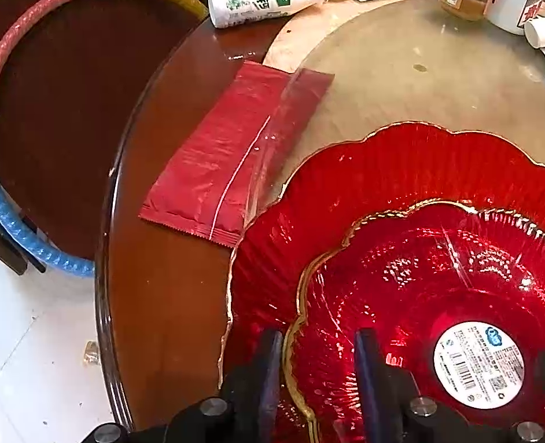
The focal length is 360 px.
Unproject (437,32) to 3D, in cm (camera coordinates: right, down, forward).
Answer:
(19.7, -24.2, 36.9)

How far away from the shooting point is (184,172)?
0.797 feet

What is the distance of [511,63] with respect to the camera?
1.124 ft

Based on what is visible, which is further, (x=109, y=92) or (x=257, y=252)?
(x=109, y=92)

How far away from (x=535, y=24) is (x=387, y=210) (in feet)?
1.292

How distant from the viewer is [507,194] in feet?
0.516

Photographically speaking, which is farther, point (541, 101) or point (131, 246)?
point (541, 101)

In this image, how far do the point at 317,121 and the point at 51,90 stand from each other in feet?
2.827

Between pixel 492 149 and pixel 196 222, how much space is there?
18.2 cm

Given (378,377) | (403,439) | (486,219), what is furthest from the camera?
(486,219)

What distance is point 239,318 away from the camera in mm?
119

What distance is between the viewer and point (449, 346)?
12.9cm

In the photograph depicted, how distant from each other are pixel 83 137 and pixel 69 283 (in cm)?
46.5

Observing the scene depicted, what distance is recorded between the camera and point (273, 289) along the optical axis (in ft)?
0.424

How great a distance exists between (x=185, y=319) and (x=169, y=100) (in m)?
0.208

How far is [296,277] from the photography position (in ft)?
0.440

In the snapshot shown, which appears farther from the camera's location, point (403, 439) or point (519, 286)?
point (519, 286)

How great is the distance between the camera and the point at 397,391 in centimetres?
8.0

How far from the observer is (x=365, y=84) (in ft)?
0.997

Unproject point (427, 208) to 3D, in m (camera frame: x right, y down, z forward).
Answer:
(0.073, -0.007, 0.159)

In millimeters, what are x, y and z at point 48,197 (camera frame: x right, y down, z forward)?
(-661, -82, 902)

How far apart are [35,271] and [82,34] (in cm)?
79.0

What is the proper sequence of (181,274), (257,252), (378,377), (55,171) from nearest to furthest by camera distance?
(378,377) < (257,252) < (181,274) < (55,171)
